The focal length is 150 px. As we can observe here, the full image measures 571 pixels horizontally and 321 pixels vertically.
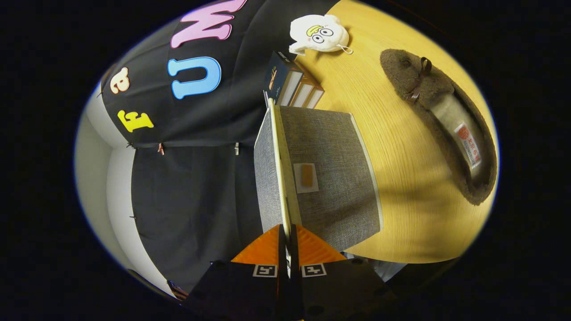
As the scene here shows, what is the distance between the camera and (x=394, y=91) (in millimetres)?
164

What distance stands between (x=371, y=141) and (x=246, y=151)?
1.053 meters

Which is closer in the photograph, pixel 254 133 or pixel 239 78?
pixel 239 78

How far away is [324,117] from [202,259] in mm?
1332

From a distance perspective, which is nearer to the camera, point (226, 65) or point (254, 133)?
point (226, 65)

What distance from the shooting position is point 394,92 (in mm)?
164

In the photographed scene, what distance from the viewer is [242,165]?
1.126 meters

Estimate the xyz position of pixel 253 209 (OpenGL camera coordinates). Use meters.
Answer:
(-0.273, -0.376, -1.038)

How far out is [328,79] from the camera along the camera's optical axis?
321 mm

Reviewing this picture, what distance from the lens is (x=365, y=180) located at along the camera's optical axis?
8.07 inches

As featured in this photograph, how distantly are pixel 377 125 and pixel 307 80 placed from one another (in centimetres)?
22.6

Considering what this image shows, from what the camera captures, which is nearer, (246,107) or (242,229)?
(246,107)

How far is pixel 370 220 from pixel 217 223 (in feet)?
3.564

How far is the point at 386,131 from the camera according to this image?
20.2cm

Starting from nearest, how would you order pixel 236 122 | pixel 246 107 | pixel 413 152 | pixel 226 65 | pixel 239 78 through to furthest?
pixel 413 152
pixel 226 65
pixel 239 78
pixel 246 107
pixel 236 122

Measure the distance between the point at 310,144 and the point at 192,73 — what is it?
0.787 meters

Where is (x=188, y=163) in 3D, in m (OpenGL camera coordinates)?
(-0.838, 0.028, -1.016)

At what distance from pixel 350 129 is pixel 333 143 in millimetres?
61

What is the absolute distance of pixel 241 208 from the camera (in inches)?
40.34

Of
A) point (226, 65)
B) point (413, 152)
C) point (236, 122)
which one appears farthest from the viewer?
point (236, 122)

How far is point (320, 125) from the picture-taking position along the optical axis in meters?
0.208

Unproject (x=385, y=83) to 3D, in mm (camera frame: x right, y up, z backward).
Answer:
(170, 169, -175)

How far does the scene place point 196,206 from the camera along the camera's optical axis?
36.83 inches
